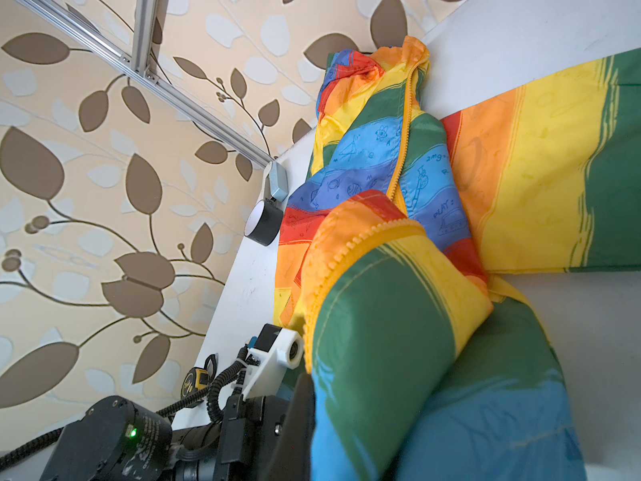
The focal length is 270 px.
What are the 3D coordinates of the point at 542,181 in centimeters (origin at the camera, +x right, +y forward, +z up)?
(16.7, 20.5, 4.2)

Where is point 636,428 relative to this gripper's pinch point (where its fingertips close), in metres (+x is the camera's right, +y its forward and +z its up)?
(0.155, 0.039, -0.037)

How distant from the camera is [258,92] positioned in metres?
0.678

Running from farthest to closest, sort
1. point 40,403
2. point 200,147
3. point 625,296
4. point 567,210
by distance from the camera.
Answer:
point 200,147 > point 40,403 > point 567,210 > point 625,296

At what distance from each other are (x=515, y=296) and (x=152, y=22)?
799mm

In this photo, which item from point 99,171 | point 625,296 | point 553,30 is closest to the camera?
point 625,296

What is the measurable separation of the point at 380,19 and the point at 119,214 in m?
0.703

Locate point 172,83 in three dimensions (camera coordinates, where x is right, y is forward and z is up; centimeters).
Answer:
(-41.4, 73.3, 41.0)

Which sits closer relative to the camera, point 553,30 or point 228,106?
point 553,30

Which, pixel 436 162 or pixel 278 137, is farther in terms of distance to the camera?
pixel 278 137

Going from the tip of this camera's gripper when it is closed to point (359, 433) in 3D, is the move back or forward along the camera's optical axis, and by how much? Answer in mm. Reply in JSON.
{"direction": "back", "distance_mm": 27}

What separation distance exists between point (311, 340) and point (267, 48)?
64.6 cm

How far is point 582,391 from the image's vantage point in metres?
0.153

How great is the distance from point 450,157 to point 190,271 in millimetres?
694

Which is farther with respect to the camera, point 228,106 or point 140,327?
point 228,106

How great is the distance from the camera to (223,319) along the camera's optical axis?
622 millimetres

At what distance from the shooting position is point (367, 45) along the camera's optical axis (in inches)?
20.14

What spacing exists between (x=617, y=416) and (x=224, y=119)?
900 millimetres

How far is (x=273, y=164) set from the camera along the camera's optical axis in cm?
69.3

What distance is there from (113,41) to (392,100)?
29.84 inches

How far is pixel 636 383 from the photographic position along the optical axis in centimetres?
14.0

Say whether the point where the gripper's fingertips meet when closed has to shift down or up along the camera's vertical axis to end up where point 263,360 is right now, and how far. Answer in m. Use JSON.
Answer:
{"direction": "down", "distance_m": 0.066}

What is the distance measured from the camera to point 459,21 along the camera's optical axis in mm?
384

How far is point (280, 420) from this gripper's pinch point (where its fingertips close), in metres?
0.164

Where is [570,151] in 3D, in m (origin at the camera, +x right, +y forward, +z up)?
(0.184, 0.199, 0.061)

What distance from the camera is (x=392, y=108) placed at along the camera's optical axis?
0.340 metres

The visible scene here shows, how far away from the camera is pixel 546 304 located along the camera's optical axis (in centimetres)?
18.0
